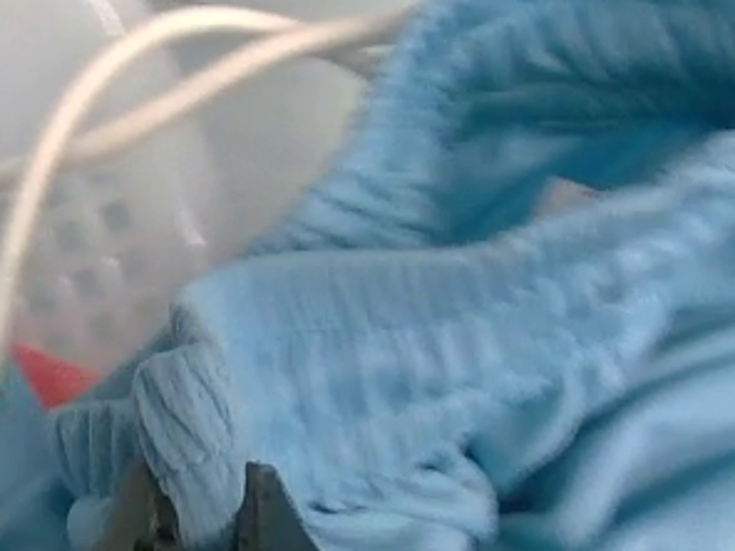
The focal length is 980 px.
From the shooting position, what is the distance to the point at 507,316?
0.161 meters

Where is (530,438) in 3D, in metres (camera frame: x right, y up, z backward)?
(0.027, -0.028, -0.169)

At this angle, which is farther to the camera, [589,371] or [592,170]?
[592,170]

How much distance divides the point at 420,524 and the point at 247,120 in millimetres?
238

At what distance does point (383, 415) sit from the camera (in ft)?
0.507

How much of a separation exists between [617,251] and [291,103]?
24.7 centimetres

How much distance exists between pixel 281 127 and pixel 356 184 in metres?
0.216

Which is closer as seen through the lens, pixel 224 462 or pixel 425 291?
pixel 224 462

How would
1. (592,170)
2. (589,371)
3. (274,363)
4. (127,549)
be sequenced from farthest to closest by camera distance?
(592,170), (589,371), (274,363), (127,549)

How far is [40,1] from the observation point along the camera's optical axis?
0.603 ft

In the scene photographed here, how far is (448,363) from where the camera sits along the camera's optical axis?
15.8cm

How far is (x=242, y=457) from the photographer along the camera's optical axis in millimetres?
120

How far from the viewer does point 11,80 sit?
194 mm

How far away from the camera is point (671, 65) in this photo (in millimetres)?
179

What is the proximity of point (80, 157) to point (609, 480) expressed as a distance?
0.116 m

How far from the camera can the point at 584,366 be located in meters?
0.167

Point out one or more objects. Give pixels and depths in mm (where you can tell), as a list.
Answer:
- waistband (582, 296): 164 mm
- white drawstring (11, 251)

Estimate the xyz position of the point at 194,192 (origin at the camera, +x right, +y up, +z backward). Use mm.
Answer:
(-37, 17, -206)
